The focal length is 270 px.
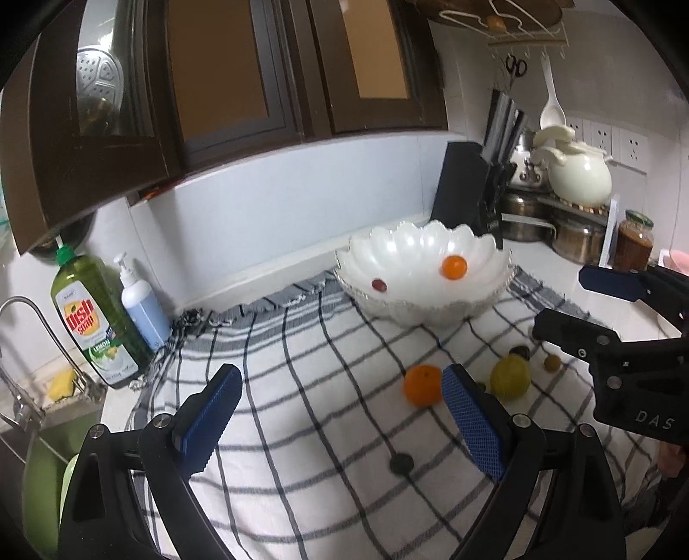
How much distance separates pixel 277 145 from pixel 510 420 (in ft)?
1.883

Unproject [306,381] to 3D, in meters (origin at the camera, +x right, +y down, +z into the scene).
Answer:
(-0.043, 0.106, 0.305)

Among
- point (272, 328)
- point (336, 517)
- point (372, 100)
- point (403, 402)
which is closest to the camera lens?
point (336, 517)

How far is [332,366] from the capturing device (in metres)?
0.320

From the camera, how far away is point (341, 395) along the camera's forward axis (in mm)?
281

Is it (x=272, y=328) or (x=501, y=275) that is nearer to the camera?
(x=501, y=275)

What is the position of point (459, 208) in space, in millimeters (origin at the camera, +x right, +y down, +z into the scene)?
(231, -165, 463)

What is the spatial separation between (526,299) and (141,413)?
0.610m

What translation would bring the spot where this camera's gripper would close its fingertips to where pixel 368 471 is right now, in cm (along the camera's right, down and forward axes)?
(2.5, 12.7, 7.0)

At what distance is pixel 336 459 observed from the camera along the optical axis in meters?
0.215

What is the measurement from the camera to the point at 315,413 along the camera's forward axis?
26.5 centimetres

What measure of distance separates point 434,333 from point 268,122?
21.18 inches

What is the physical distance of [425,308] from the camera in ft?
0.947

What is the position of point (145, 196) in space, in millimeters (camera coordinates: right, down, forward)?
(-327, -161, 331)

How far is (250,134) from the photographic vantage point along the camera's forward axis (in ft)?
1.570

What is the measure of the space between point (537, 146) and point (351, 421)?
0.622 metres

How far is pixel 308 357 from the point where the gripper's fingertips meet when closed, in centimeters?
22.0

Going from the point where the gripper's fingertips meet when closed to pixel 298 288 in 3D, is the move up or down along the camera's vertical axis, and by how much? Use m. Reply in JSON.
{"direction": "up", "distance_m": 0.043}

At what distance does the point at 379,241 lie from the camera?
49.5cm

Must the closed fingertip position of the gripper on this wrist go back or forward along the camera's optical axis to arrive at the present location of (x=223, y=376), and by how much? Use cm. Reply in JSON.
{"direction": "back", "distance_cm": 3.4}

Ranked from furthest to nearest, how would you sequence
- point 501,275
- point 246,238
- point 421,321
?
point 246,238 > point 501,275 > point 421,321

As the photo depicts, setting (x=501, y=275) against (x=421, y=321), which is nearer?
(x=421, y=321)

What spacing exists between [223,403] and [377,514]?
17.7 cm

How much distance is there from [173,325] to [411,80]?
777 mm

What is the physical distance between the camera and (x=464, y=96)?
49.6cm

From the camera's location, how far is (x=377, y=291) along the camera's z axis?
0.424 m
